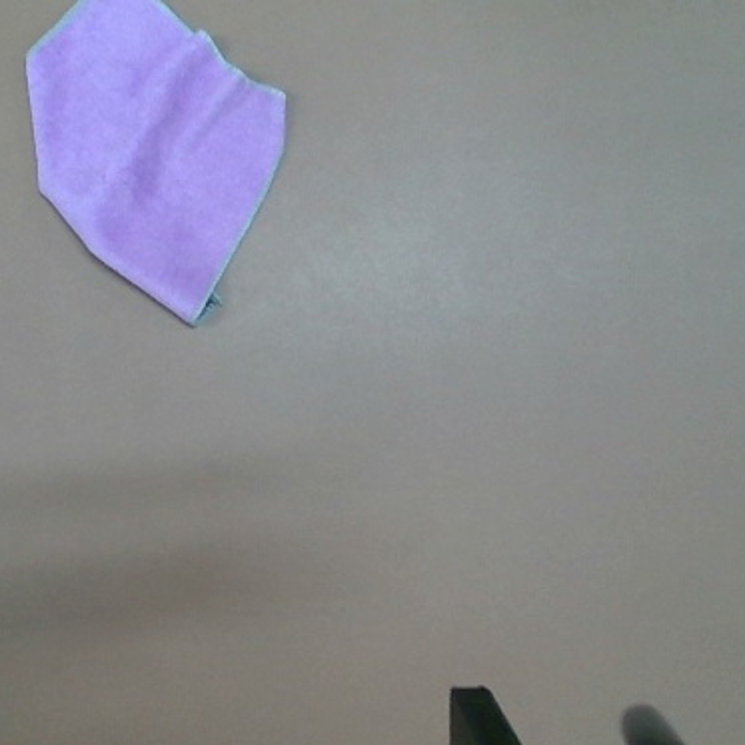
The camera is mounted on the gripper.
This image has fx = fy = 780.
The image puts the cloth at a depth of 604 mm.
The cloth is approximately 219 mm in width.
